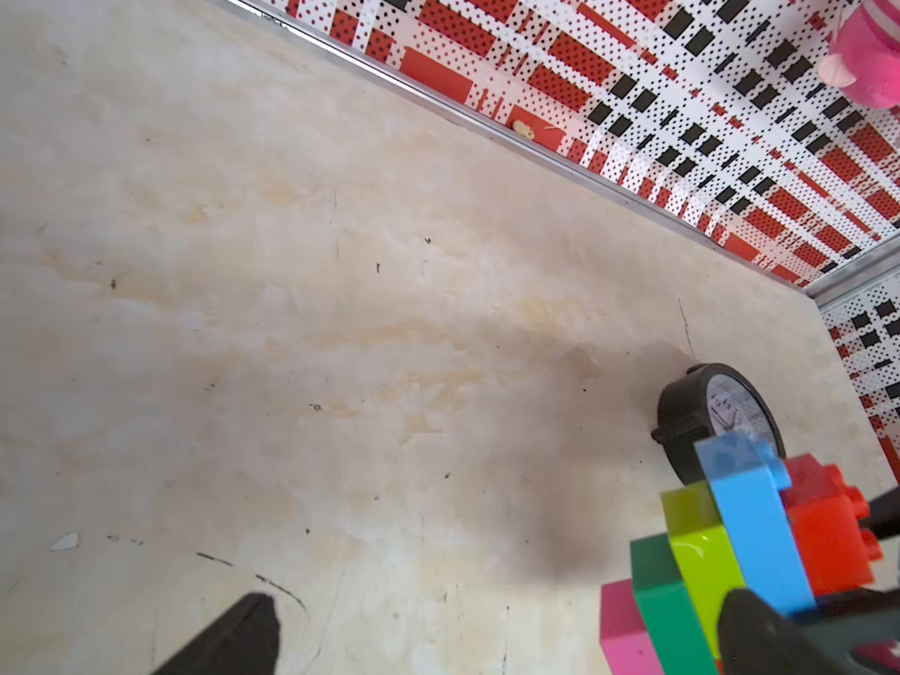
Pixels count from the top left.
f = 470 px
To crop this photo so the pink two-by-two block near 625,641 is cut out but the red block near 826,506 stays in, which side should be trimmed: right or left? Answer in JSON.
Answer: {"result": "left"}
If this camera image were flipped horizontally twice, which side of the red block near 826,506 would the pink two-by-two block near 625,641 be on: right or left? Answer in JSON.
Answer: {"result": "left"}
If a level laser beam moves downward across the image from its top, which of the red block near 826,506 or the pink two-by-two block near 625,641 does it cross first? Answer in JSON.
Answer: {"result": "the red block"}
